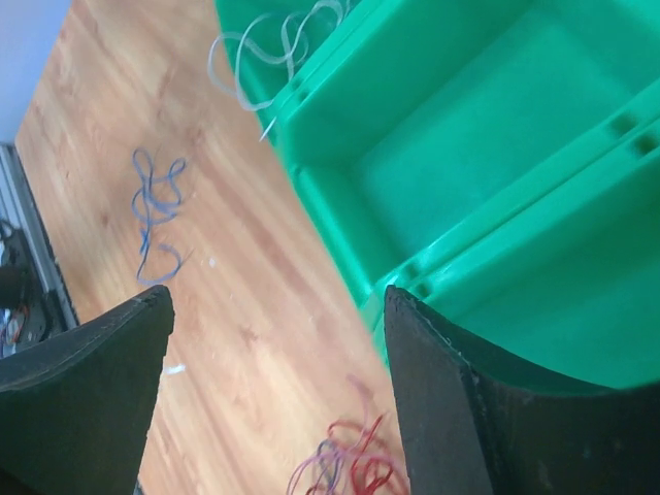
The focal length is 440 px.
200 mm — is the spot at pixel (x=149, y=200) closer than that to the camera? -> no
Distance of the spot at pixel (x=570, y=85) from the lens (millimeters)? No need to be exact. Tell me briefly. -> 235 mm from the camera.
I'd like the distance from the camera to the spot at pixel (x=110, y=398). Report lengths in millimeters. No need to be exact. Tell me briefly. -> Maybe 97 mm.
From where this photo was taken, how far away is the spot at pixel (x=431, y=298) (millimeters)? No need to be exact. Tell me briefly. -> Looks like 184 mm.
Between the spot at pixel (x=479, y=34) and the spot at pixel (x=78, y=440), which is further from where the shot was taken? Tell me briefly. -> Looks like the spot at pixel (x=479, y=34).
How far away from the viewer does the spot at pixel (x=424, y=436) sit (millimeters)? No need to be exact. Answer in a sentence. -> It's 102 mm away.
